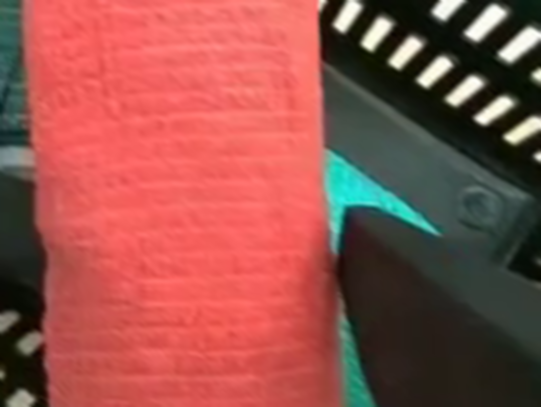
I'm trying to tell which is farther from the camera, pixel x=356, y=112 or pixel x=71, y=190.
Pixel x=356, y=112.
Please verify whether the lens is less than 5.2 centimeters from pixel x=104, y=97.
No.
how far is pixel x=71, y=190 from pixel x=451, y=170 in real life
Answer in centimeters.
About 10.8 centimeters.
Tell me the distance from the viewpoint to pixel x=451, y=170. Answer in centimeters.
About 19.2 centimeters.
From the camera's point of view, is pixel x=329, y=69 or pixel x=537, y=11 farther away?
Pixel x=329, y=69.
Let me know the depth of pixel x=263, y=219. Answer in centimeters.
About 10.4 centimeters.
